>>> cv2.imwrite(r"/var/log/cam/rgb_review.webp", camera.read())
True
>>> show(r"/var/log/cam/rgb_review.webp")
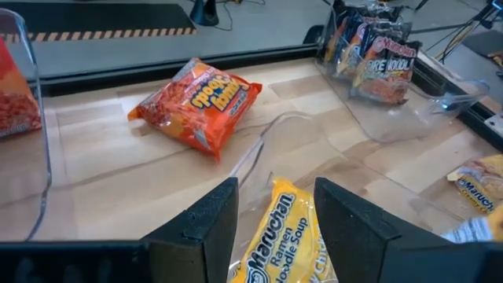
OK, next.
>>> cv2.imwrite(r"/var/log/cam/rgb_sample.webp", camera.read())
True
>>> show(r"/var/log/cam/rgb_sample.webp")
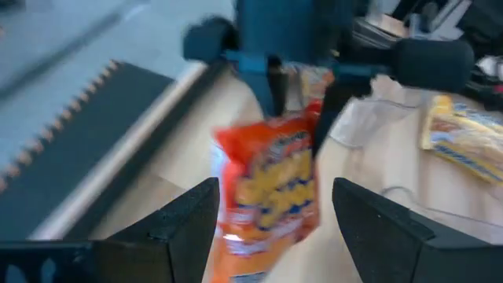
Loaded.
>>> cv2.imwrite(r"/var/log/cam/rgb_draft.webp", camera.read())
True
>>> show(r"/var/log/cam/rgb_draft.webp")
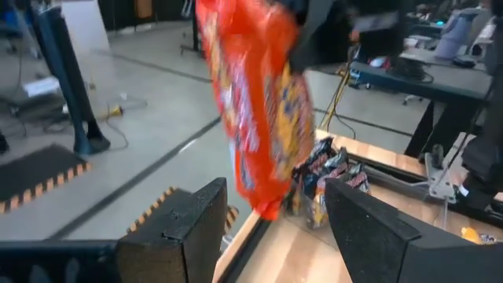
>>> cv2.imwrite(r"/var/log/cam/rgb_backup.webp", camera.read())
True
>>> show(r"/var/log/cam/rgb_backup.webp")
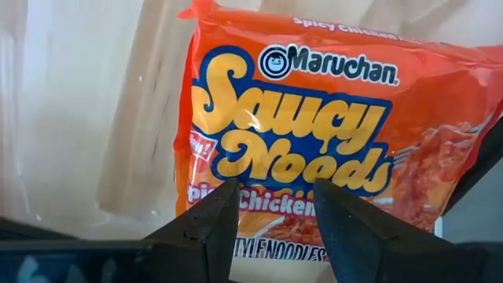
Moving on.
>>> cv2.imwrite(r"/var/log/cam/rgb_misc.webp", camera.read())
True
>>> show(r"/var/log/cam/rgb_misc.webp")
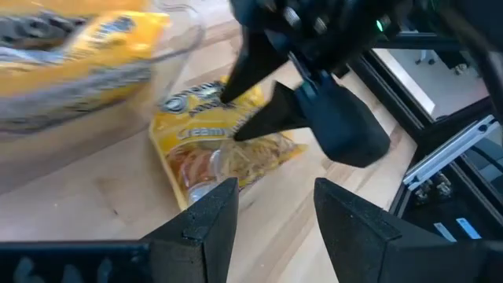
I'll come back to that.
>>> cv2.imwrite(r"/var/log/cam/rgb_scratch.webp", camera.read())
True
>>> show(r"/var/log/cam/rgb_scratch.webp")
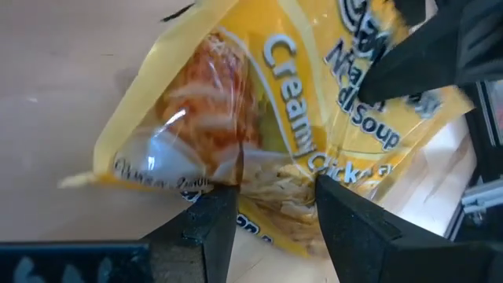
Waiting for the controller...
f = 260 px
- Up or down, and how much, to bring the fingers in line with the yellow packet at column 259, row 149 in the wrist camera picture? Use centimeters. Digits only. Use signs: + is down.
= -2
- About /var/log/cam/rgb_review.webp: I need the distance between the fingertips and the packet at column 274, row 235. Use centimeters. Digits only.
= 14
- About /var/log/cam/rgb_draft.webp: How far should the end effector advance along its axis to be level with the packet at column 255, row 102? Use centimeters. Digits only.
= 5
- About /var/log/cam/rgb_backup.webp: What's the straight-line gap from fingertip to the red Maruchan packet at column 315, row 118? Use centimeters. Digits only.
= 3
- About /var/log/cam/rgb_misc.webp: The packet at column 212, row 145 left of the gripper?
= yes
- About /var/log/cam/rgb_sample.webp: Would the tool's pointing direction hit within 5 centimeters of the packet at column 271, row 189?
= yes
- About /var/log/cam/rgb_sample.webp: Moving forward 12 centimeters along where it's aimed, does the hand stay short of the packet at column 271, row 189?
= no
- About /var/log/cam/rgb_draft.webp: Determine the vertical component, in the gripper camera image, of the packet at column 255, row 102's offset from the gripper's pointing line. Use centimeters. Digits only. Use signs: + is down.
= -3
